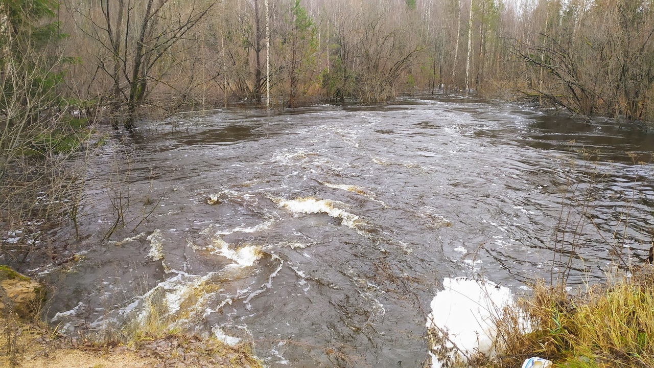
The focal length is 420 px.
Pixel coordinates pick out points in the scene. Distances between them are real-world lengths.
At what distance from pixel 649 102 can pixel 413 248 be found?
13.7m

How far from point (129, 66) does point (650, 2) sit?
19.5 meters

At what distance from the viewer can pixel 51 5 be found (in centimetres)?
995

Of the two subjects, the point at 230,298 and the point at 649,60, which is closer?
the point at 230,298

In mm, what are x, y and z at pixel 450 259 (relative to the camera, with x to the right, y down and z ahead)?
(1841, 1120, 6207)

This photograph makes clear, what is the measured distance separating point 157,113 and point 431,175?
35.2ft

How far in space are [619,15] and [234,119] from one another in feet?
52.4

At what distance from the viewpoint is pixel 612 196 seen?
8758 millimetres

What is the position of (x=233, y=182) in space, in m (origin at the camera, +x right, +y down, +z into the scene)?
(-2.23, -0.04, 9.94)

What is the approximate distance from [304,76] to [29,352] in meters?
21.9

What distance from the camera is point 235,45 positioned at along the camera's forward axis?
24.0 m

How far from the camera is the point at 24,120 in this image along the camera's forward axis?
5180mm

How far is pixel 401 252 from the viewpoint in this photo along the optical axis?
6.41m

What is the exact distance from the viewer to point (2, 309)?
4305 millimetres

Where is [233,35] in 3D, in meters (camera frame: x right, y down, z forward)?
(-5.44, -8.69, 24.36)

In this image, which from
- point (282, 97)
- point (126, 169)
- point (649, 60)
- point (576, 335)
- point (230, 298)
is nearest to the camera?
point (576, 335)

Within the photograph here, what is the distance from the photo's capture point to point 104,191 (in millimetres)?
9078

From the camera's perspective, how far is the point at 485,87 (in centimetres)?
3378

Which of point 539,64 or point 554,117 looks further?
point 554,117

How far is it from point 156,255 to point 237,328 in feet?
7.78

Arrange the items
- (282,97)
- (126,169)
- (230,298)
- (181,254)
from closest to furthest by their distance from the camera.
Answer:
(230,298), (181,254), (126,169), (282,97)

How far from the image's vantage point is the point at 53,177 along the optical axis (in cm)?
646

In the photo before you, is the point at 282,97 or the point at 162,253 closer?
the point at 162,253
